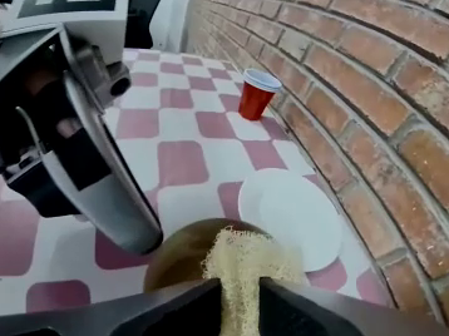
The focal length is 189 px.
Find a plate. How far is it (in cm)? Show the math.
Location: (292, 214)
Edges: (247, 176), (340, 252)
Apparent size = √((340 - 247)² + (252 - 176)²) = 120 px
Physical size ≈ 16.3 cm
Distance = focal length × physical size / apparent size = 189 × 16.3 / 120 = 25.7 cm
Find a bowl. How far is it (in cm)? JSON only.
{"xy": [176, 246], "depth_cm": 14.6}
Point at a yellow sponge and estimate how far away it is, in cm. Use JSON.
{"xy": [239, 282], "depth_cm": 11.3}
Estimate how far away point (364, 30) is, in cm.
21.8
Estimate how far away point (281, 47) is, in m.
0.41
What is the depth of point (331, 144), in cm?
30.8
